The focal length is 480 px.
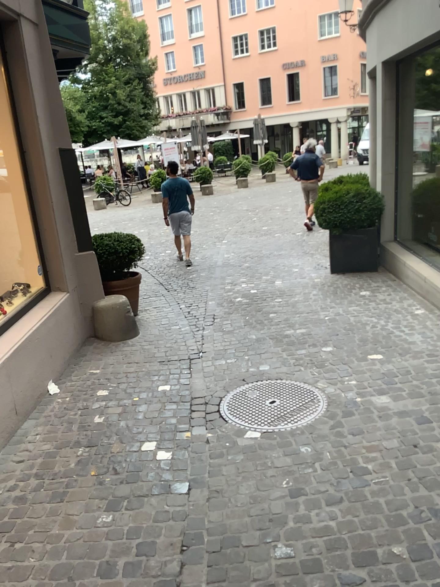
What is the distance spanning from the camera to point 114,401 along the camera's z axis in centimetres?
354

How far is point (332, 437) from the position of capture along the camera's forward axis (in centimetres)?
281

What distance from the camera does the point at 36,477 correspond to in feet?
8.89

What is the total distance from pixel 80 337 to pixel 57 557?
2.81 m

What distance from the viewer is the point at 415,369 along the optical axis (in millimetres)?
3545

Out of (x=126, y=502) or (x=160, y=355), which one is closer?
(x=126, y=502)

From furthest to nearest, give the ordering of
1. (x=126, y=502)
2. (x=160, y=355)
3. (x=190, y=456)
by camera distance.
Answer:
(x=160, y=355) → (x=190, y=456) → (x=126, y=502)

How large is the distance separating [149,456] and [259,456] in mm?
644

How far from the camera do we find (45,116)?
14.0 feet

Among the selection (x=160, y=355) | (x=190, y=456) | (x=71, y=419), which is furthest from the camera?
(x=160, y=355)

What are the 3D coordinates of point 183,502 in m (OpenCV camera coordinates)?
(-0.18, 1.08, 2.44)

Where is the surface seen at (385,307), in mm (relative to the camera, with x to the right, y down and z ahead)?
(1662, 202, 4855)

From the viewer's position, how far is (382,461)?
8.30ft

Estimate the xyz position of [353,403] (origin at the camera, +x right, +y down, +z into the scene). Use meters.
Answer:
(0.88, 0.76, 3.17)

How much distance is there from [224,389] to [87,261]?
2.09 metres

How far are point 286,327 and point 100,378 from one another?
1.81m

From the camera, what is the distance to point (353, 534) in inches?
81.8

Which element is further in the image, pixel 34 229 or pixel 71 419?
pixel 34 229

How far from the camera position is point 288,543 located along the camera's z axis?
2.08 meters

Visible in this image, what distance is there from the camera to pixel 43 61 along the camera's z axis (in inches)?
167

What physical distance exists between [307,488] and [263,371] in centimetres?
146

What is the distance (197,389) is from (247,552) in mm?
1667
